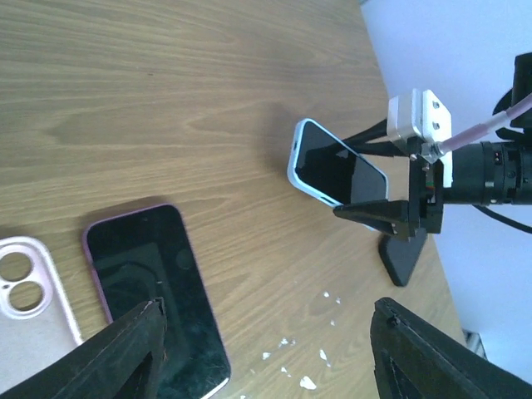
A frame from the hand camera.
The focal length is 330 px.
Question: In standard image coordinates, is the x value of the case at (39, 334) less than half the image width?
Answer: yes

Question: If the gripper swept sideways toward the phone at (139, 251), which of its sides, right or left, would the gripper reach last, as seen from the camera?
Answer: left

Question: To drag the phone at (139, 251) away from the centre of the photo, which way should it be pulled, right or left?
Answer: left

